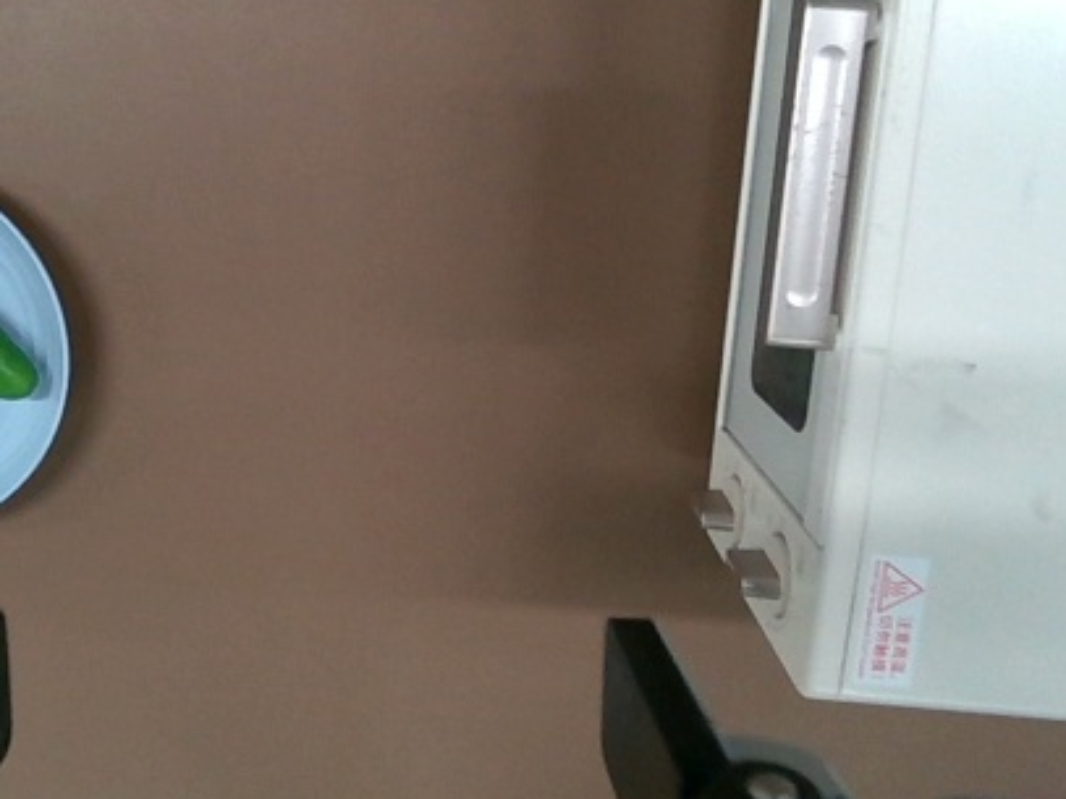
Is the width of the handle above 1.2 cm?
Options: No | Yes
Yes
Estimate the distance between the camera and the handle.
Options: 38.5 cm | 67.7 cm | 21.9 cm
38.5 cm
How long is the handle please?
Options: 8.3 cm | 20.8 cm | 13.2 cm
13.2 cm
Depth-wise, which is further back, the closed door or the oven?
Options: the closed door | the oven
the closed door
